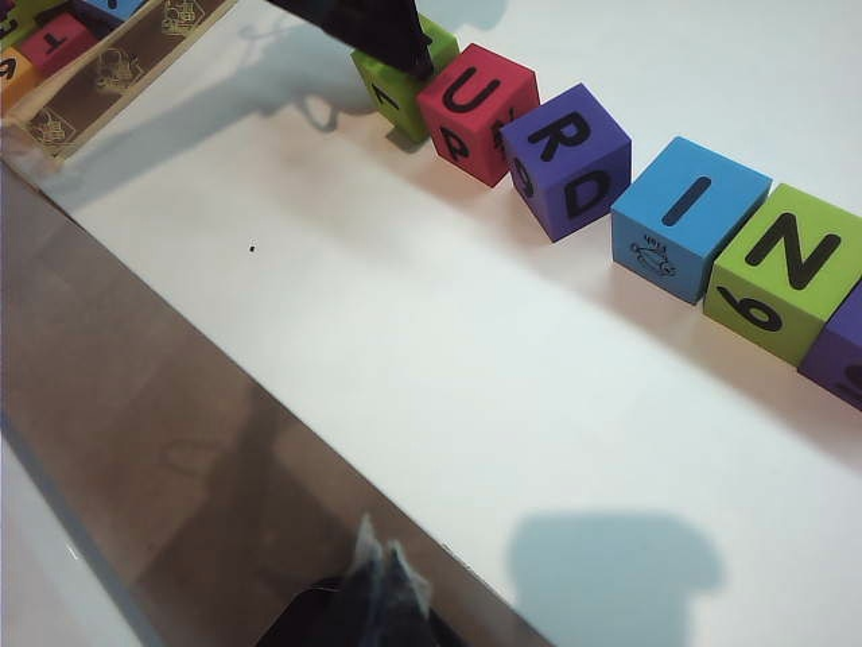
- If the gripper travels 15 cm the way it's pointing, do its fingertips stop short of the point level with the red block at (482,90)? Return JSON.
- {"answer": true}
- If the goal is alignment with the red block at (482,90), is the correct sideways move for the gripper right or left? Return JSON.
- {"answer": "right"}
- The red block at (482,90) stays put; if you carried the lime green block at (776,286) there, would you move it right or left across the image? Return JSON.
- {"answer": "left"}
- Given the red block at (482,90), is the lime green block at (776,286) down or up from it in the picture? Return JSON.
- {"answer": "down"}
- Suppose the gripper extends 10 cm forward. Do the fingertips end up short of the point level with the lime green block at (776,286)? Return JSON.
- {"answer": true}
